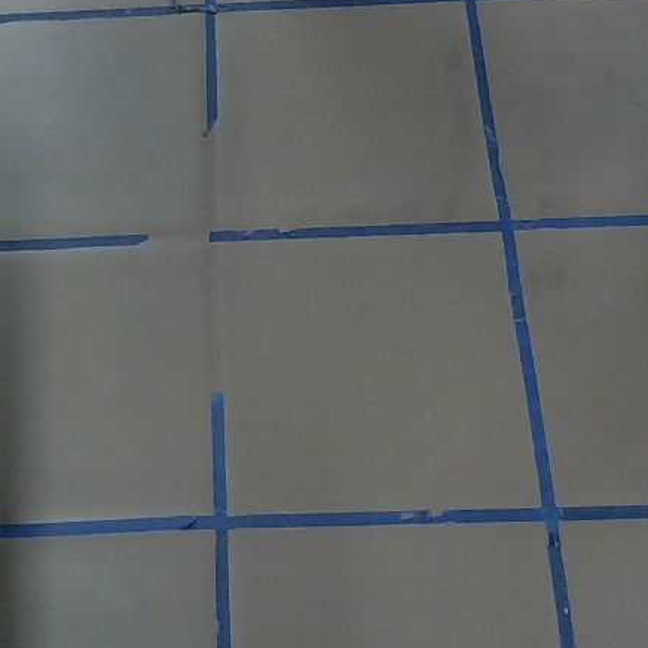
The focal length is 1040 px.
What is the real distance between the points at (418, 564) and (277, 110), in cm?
40.7
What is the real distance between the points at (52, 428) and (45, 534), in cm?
8.2
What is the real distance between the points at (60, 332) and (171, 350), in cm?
9.5
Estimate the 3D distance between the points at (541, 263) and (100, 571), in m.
0.433
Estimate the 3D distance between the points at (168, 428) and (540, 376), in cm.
29.7
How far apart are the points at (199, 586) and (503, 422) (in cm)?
26.4
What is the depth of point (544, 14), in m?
0.955
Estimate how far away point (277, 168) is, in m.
0.905
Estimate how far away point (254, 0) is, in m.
0.984
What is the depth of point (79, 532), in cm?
78.9
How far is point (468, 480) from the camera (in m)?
0.790
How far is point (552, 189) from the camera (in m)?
0.885
